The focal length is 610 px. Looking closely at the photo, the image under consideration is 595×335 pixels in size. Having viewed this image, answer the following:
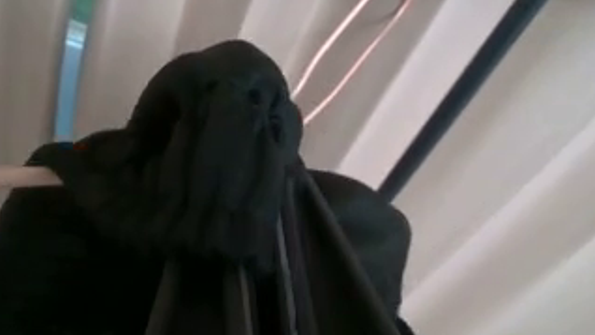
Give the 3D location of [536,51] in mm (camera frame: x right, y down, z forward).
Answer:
(260, -127, 724)

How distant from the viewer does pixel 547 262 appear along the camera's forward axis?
95.0cm

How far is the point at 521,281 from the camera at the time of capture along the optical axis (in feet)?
3.233

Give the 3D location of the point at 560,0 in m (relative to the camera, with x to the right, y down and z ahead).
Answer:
(0.268, -0.171, 0.682)

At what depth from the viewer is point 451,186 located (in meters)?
0.870

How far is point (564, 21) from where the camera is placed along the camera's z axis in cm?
69.6

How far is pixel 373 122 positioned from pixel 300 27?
14.9cm

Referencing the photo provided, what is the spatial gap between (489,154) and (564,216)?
16.0 cm

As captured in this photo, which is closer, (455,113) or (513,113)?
(455,113)

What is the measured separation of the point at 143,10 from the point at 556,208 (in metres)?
0.614

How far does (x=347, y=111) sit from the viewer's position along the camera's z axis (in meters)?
0.778

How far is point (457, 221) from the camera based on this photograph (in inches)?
35.32

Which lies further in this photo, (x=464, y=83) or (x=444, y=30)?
(x=444, y=30)

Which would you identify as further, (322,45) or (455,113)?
(322,45)

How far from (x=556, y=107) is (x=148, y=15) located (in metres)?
0.497

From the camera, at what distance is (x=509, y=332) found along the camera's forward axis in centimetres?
108.5

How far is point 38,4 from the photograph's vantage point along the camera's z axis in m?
0.712

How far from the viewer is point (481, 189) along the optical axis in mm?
854

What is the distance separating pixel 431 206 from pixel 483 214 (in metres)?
0.070

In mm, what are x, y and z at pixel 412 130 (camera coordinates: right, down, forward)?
(137, -44, 777)

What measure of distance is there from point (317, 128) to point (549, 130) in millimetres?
277
